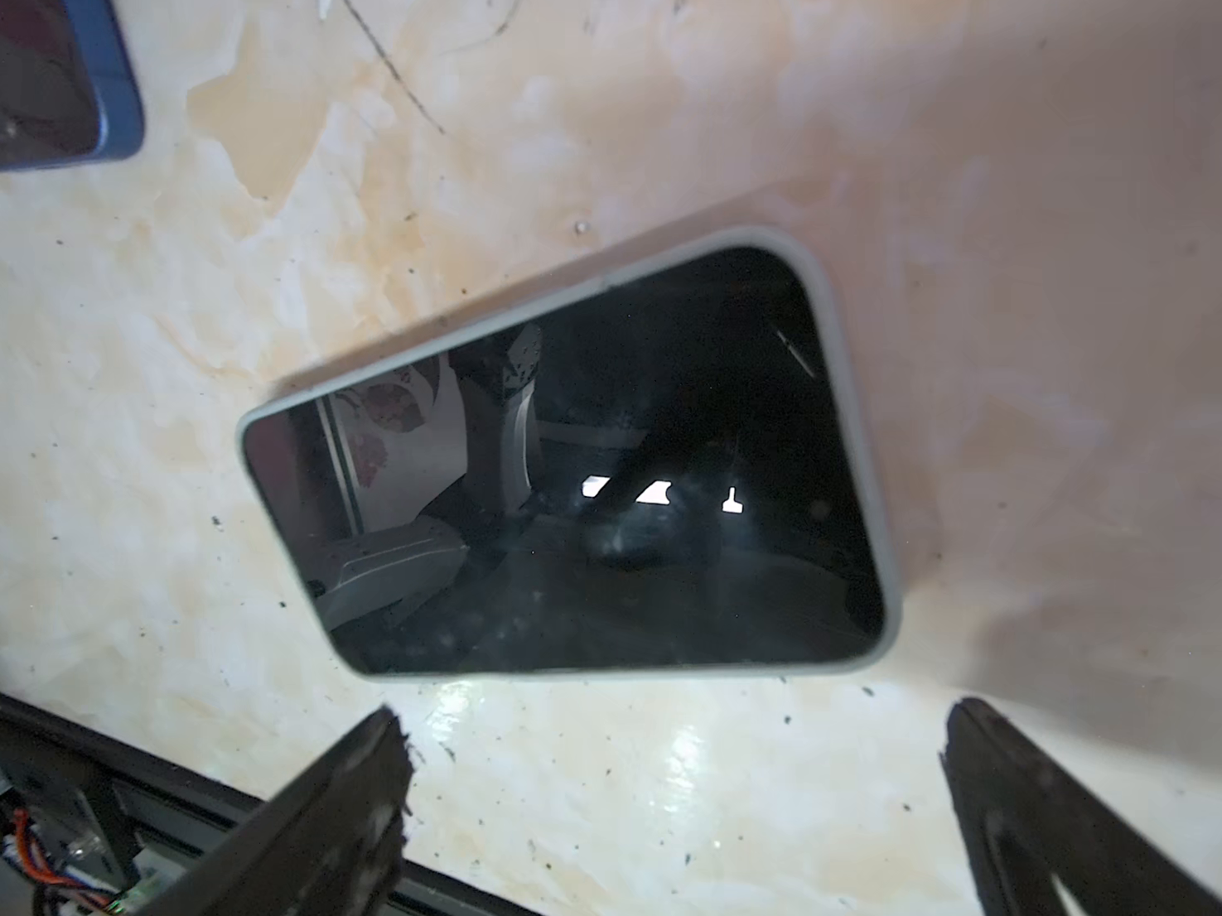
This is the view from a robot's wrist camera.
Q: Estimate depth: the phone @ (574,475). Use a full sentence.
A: In camera coordinates, the phone @ (574,475) has a depth of 10.8 centimetres.
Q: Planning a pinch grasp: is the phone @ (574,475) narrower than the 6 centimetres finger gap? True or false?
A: false
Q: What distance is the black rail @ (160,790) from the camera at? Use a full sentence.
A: From the viewpoint of this photo, the black rail @ (160,790) is 24.9 centimetres away.
